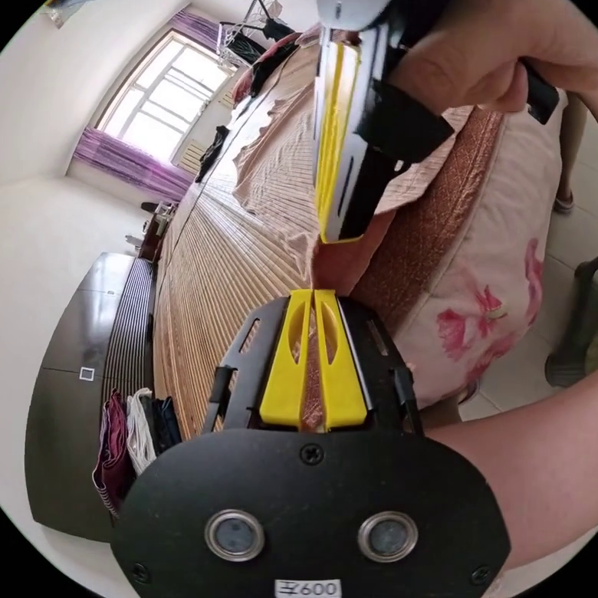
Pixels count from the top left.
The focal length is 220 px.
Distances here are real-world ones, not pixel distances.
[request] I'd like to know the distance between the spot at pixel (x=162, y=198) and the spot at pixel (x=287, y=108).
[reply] 4.347 meters
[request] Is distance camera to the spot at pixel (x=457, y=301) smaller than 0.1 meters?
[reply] Nope
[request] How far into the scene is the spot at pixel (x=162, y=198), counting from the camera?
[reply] 3.580 meters
